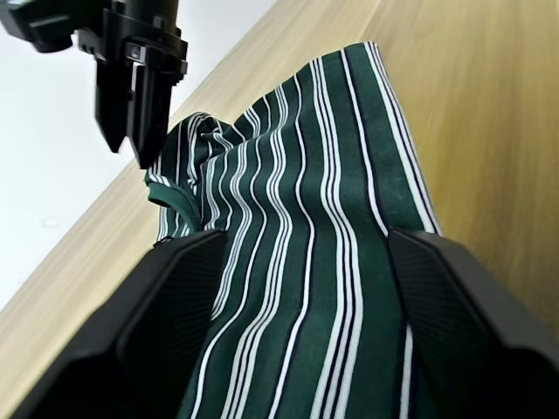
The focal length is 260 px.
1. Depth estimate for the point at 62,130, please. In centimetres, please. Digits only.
55.6
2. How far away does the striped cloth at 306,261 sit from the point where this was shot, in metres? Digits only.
0.134
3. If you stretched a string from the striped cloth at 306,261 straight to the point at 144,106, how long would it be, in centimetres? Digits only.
18.4
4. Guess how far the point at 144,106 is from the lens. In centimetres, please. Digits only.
21.1
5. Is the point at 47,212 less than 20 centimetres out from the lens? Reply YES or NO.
NO.
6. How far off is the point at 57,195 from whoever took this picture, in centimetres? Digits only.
55.0
